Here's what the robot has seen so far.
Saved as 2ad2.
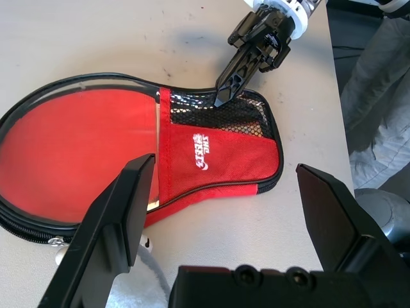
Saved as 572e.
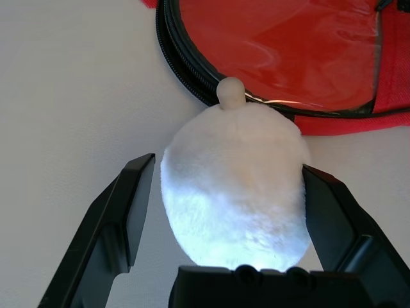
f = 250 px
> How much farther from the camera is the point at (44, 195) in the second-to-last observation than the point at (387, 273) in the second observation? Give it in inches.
6.1
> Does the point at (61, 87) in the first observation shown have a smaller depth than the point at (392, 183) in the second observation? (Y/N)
N
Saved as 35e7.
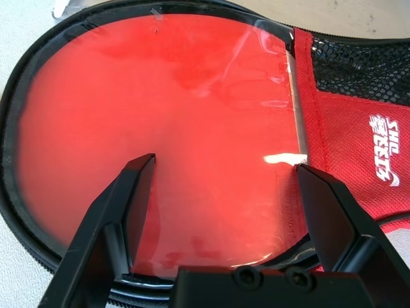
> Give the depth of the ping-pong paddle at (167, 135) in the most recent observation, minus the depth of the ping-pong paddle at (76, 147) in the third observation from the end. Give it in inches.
-4.2
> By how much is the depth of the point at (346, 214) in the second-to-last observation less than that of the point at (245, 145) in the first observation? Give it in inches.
6.6
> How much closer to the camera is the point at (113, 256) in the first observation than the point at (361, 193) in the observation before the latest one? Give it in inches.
3.5
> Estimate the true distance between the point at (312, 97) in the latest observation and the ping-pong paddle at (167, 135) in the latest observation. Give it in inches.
3.5
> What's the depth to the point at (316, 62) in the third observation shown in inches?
6.2
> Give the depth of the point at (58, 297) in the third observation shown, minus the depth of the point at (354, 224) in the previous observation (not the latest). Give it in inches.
-1.0
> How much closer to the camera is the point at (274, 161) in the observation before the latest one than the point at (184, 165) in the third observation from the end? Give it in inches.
4.7
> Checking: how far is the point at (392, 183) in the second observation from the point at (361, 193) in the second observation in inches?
0.9
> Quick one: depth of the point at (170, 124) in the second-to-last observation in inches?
7.1
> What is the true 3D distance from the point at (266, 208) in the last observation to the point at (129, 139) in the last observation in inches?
3.3
